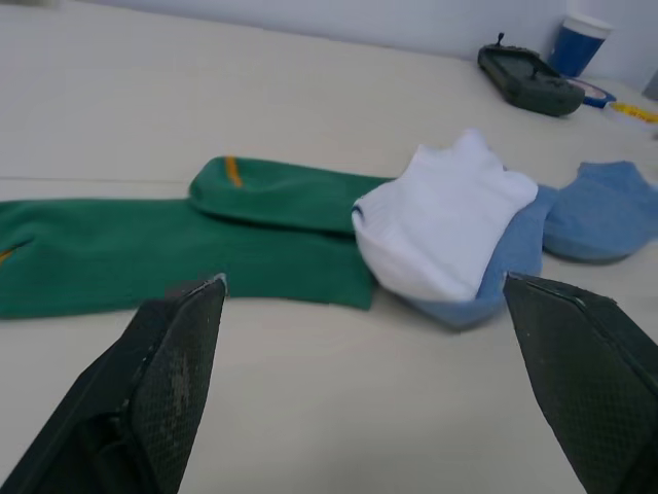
Going straight from point (x=638, y=212) to the green socks near (x=206, y=237) covers 38 centimeters.
In the comparison between point (x=564, y=200) and the green socks near (x=206, y=237), the closer to the camera is the green socks near (x=206, y=237).
Weighing point (x=439, y=348) against point (x=638, y=212) for camera distance, the nearer is point (x=439, y=348).
